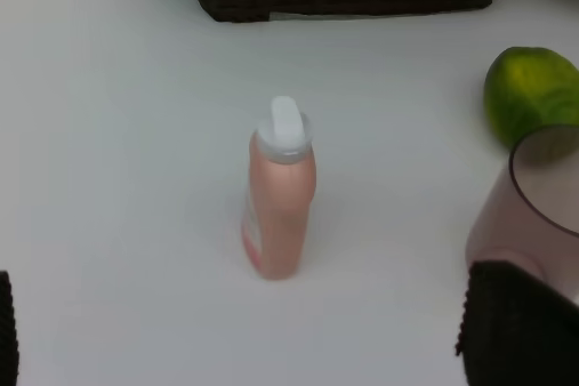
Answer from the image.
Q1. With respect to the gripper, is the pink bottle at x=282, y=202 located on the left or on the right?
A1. right

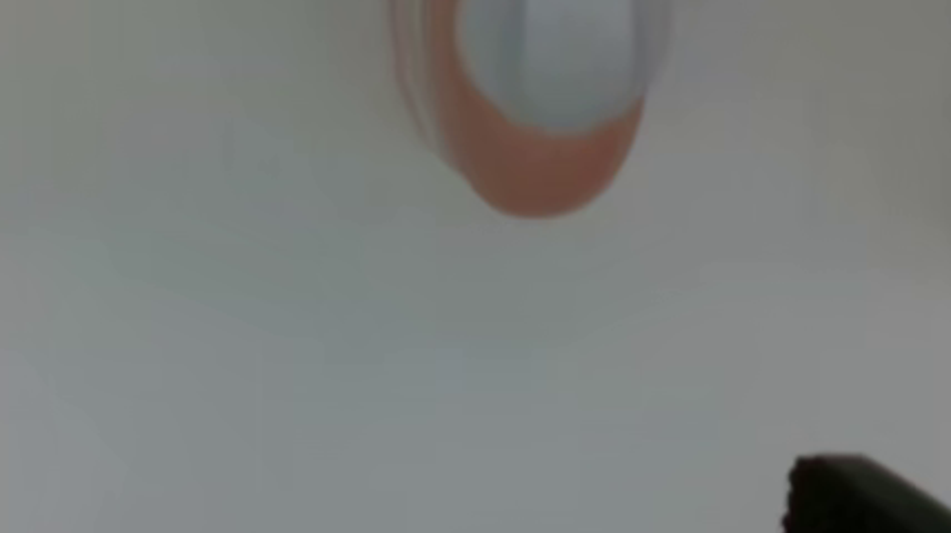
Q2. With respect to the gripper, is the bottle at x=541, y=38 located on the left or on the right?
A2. right

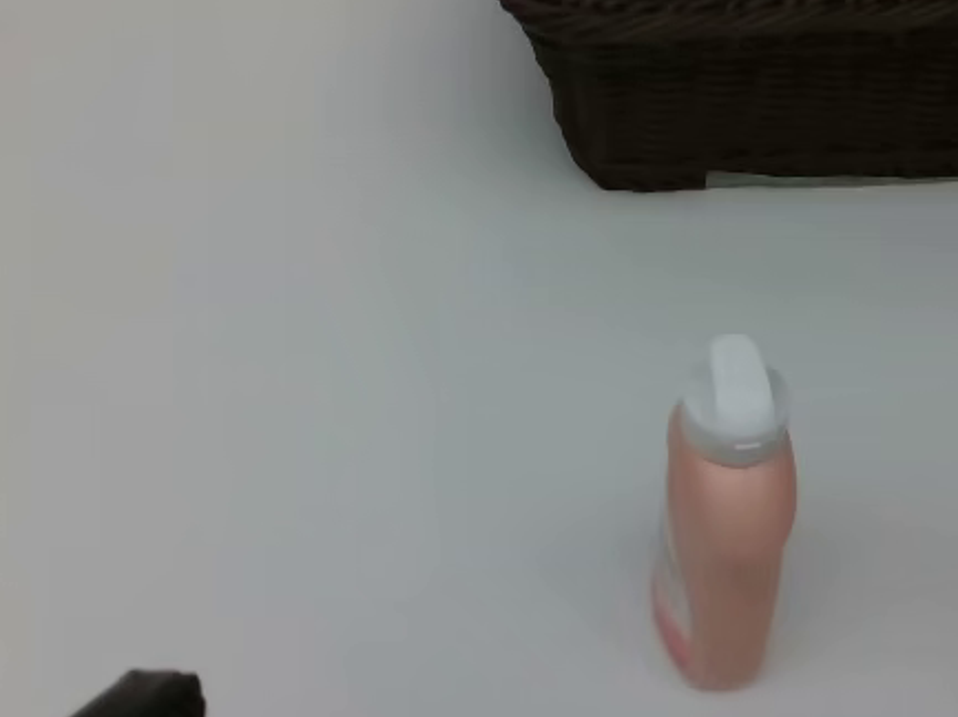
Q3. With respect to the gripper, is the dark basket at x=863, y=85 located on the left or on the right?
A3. right

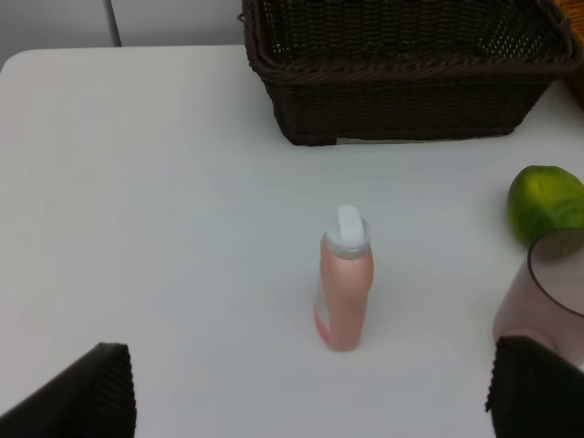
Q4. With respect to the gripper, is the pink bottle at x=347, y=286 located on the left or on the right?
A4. right

